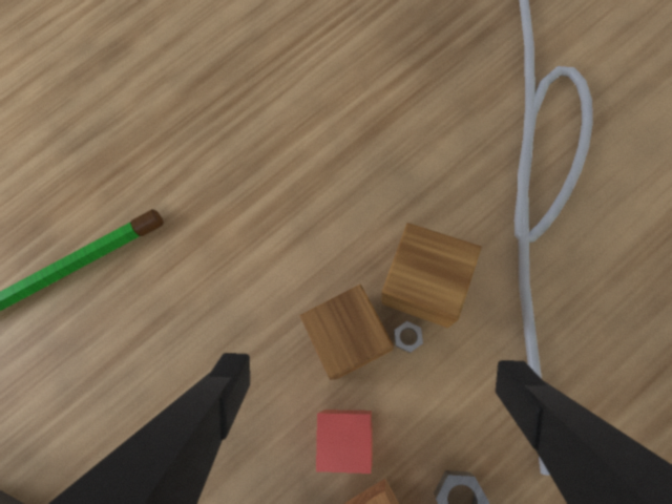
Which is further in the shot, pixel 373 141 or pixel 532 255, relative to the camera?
pixel 373 141

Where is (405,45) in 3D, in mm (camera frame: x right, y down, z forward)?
(43, -126, 261)

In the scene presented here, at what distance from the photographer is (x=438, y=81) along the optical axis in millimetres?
252

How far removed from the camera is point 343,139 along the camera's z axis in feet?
0.814

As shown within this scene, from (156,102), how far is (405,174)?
6.45 inches

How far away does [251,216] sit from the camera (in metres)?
0.241

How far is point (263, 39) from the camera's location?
10.82 inches

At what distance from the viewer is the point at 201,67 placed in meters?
0.274

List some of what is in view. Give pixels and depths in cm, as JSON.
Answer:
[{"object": "cube", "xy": [347, 333], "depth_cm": 18.6}, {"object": "block", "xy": [344, 441], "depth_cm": 18.1}, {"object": "nut", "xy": [415, 330], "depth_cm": 20.7}, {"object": "pencil", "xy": [81, 257], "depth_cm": 23.4}]

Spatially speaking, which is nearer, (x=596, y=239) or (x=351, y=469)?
(x=351, y=469)

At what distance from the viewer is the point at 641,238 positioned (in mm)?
214

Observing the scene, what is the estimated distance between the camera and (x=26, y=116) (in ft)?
0.914

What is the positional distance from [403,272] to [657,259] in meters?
0.131

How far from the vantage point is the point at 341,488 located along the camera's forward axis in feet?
0.646

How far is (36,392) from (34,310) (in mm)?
45

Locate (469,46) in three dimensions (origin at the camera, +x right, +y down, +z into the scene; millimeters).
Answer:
(80, -123, 256)

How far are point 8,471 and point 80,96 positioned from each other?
0.222 meters

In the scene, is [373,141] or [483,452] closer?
[483,452]
